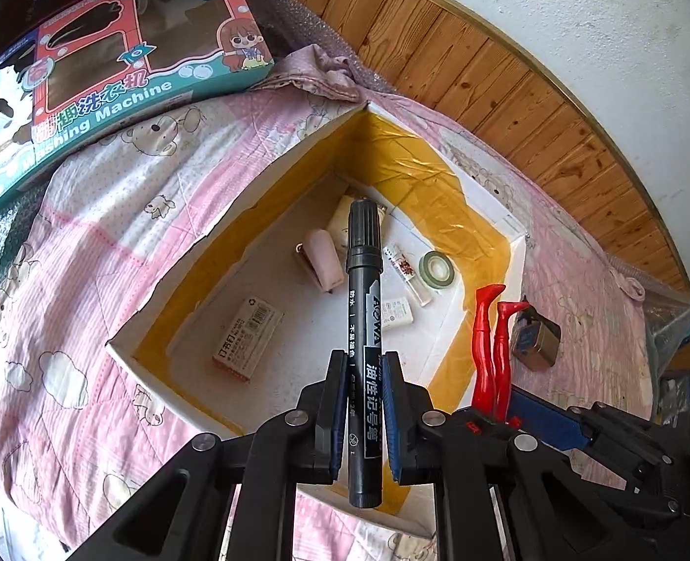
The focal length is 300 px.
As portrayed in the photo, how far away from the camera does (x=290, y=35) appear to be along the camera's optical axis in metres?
0.42

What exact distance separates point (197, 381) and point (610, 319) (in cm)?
83.8

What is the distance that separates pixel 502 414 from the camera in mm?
118

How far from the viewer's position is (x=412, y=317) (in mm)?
309

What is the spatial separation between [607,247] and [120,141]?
1032 millimetres

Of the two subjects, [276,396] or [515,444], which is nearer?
[515,444]

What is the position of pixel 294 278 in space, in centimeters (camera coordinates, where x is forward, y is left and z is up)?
(30.1, 5.1, 0.2)

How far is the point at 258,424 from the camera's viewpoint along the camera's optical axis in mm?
237

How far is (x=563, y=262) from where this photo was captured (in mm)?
511

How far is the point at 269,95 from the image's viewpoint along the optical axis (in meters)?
0.36

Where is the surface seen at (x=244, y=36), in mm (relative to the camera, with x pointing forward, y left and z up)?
(286, 138, 320)

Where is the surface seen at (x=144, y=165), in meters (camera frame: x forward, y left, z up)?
(0.268, 0.227, 0.127)

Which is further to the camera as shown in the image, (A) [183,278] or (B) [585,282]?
(B) [585,282]

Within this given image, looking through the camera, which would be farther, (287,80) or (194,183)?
(287,80)

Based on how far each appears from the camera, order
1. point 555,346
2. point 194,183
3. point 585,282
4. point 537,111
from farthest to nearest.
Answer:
point 585,282 > point 537,111 > point 555,346 > point 194,183

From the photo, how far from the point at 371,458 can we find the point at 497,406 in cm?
6.4

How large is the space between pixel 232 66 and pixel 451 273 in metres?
0.38

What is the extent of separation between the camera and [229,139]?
336mm

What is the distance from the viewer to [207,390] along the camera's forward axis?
232mm

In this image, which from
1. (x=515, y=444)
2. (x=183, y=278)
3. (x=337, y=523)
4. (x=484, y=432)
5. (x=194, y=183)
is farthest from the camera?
(x=194, y=183)

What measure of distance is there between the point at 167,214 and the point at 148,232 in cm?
2.9

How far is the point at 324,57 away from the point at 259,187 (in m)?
0.37

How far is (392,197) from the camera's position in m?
0.35
